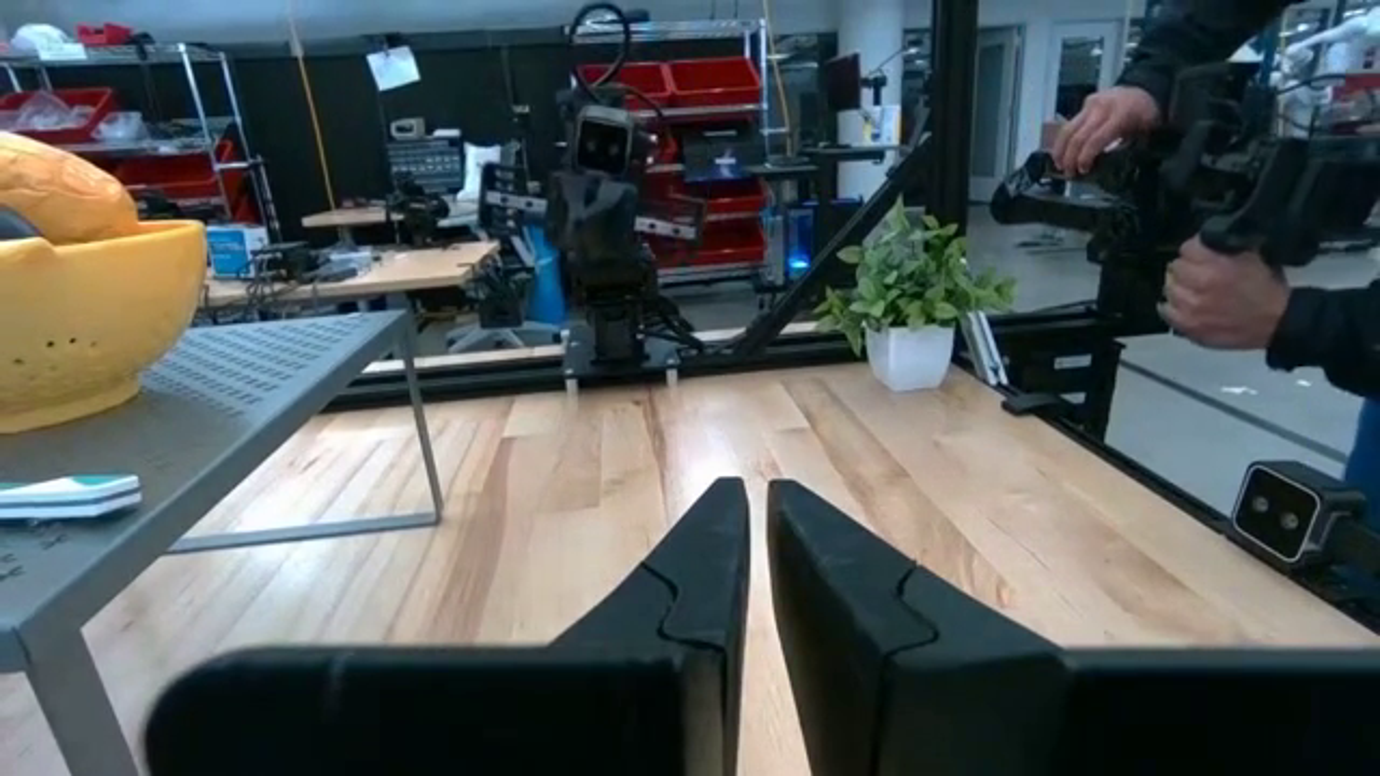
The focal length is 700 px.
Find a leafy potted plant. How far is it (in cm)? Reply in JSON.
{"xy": [917, 292], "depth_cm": 63.2}
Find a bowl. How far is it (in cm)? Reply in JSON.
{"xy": [98, 298], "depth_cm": 25.9}
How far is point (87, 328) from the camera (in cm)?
26.1
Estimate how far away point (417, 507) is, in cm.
51.9
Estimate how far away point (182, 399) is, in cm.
30.1
